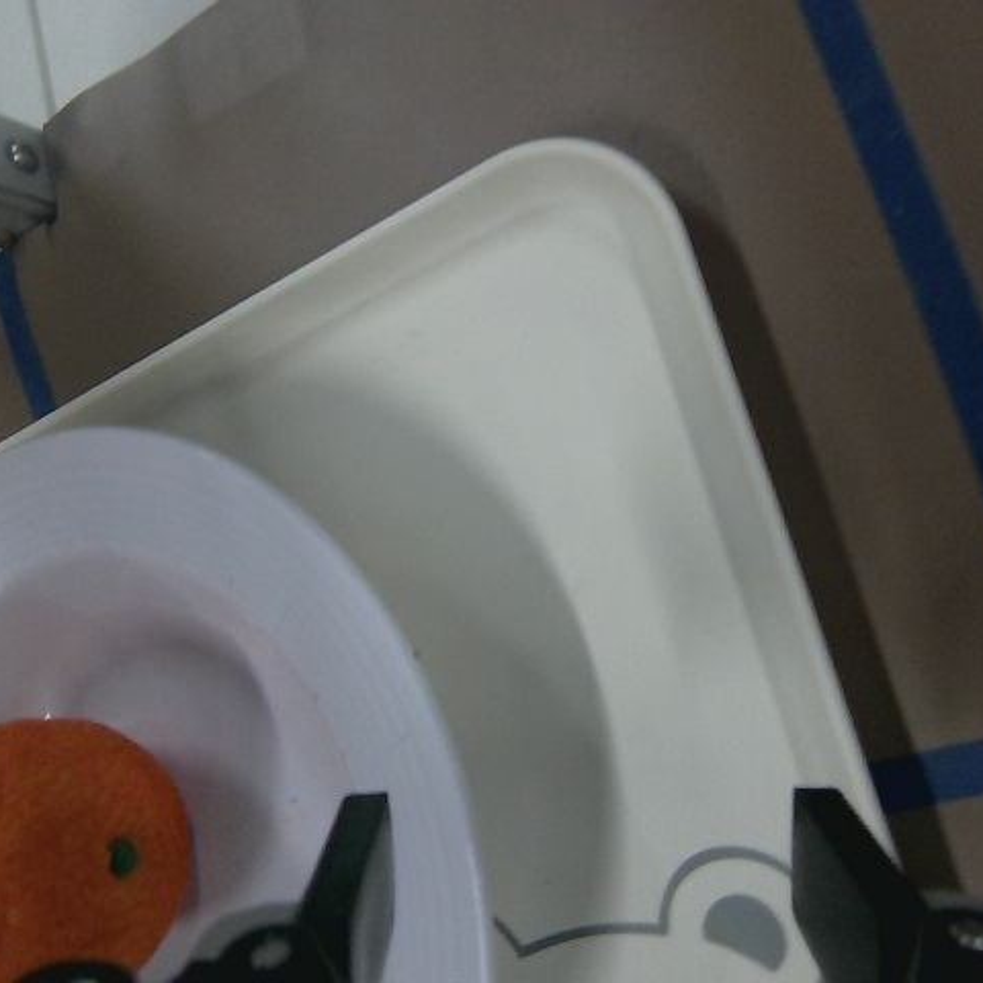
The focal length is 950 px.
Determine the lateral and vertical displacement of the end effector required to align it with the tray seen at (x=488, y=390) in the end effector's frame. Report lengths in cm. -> left by 1.9 cm, up by 7.4 cm
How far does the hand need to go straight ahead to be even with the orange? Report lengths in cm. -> 4.3 cm
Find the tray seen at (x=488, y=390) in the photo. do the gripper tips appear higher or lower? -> lower
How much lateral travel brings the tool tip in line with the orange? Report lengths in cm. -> left by 11.8 cm
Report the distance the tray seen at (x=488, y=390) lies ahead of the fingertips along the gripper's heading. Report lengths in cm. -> 7.3 cm
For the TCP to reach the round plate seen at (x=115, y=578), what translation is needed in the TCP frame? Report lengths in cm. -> left by 11.4 cm, up by 2.6 cm, forward by 8.4 cm
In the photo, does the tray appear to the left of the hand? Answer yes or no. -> yes
